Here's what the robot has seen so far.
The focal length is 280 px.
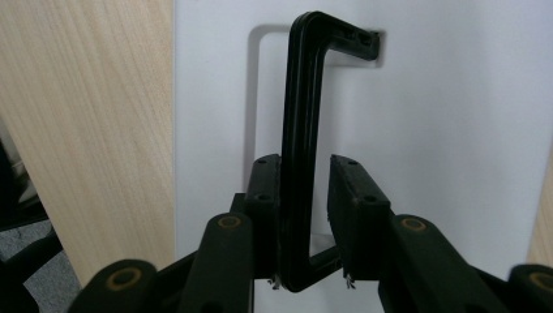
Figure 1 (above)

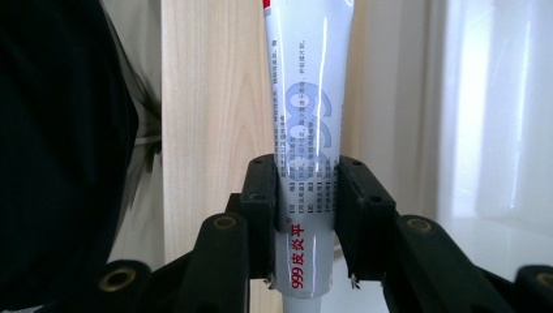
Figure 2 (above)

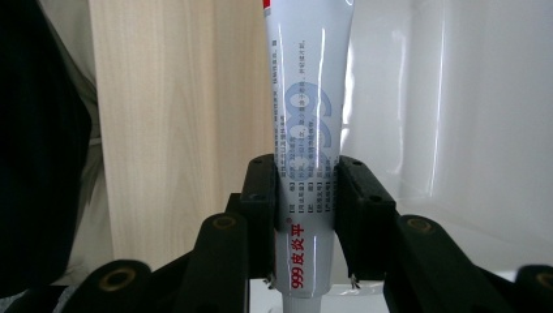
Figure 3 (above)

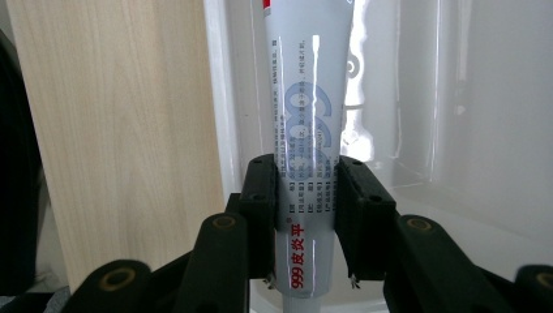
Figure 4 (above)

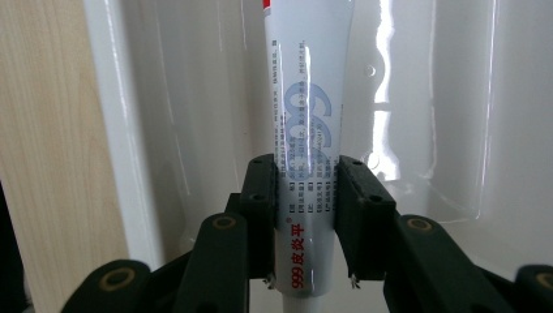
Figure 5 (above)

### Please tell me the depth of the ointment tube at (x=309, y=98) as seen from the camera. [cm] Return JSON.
{"result_cm": 8.4}

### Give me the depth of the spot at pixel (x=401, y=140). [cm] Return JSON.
{"result_cm": 18.4}

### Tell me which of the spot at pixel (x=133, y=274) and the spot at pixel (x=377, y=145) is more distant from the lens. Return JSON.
{"result": "spot at pixel (x=377, y=145)"}

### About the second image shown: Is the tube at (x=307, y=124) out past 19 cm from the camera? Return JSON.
{"result": false}

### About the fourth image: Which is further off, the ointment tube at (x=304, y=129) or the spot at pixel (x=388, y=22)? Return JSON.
{"result": "spot at pixel (x=388, y=22)"}

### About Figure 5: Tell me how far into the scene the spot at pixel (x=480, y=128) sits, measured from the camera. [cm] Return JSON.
{"result_cm": 18.3}

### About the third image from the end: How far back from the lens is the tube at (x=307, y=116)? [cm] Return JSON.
{"result_cm": 8.6}

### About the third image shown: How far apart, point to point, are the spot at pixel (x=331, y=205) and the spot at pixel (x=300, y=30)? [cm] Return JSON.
{"result_cm": 5.5}

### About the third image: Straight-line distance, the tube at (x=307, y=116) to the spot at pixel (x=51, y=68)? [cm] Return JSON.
{"result_cm": 33.7}

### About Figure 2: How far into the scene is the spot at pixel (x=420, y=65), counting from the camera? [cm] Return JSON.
{"result_cm": 25.2}

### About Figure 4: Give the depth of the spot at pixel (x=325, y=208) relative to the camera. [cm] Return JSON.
{"result_cm": 9.1}

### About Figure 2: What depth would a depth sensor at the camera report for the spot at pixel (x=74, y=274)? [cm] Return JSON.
{"result_cm": 30.7}

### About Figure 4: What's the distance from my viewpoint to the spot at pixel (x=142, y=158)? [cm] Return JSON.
{"result_cm": 22.9}

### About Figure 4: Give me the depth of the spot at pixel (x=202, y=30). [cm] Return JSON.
{"result_cm": 21.8}

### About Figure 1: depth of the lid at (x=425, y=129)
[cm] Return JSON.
{"result_cm": 13.0}

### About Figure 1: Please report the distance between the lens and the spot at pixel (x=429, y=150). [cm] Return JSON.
{"result_cm": 13.2}

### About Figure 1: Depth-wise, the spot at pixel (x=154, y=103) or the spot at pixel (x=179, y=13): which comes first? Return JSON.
{"result": "spot at pixel (x=179, y=13)"}

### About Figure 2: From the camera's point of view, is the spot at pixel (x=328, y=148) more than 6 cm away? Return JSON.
{"result": true}

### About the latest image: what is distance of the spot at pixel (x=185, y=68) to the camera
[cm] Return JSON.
{"result_cm": 18.0}

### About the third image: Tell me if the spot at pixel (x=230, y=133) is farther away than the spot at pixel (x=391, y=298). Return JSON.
{"result": true}

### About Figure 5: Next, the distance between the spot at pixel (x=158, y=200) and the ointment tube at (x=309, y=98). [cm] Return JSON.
{"result_cm": 15.0}

